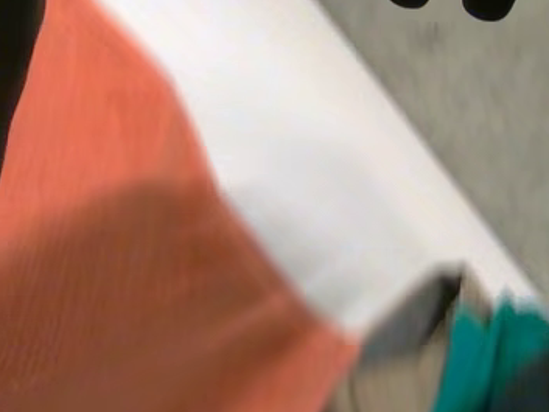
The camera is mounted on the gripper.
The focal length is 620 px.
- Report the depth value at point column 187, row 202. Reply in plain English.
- From where the picture was taken, point column 187, row 202 is about 11.6 in away.
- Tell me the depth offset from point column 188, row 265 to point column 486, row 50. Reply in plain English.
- Point column 486, row 50 is farther from the camera than point column 188, row 265 by 12.5 in.
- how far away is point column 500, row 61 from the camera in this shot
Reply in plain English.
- In this image, the depth of point column 500, row 61 is roughly 22.9 in.
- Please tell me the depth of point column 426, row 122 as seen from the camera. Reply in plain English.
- Point column 426, row 122 appears at a camera distance of 24.8 in.
